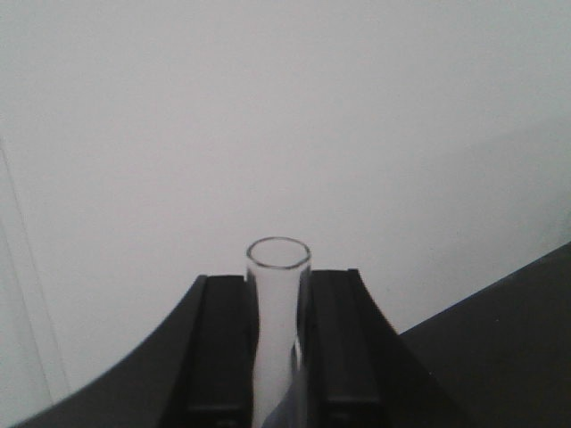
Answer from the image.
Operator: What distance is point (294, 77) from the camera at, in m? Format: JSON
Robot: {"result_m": 0.856}
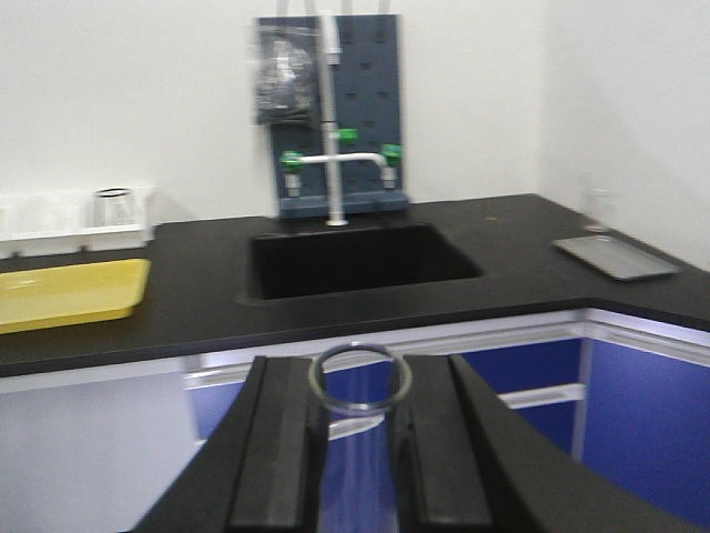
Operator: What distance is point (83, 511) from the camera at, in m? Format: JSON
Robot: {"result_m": 1.084}
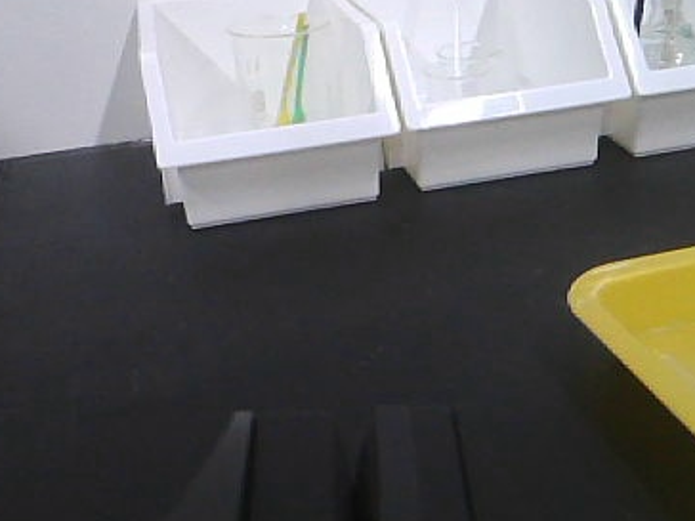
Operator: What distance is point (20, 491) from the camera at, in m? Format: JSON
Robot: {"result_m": 0.405}
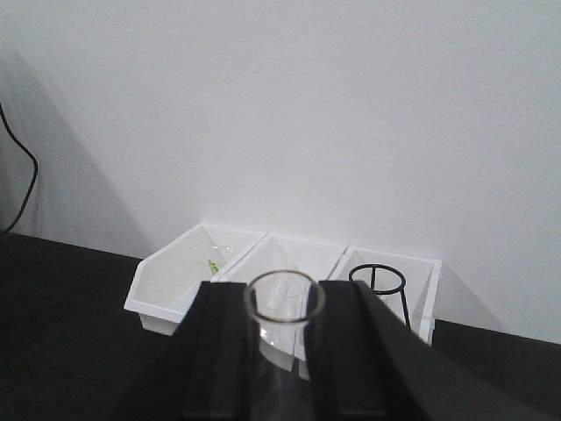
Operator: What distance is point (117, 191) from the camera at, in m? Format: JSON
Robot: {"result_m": 0.983}
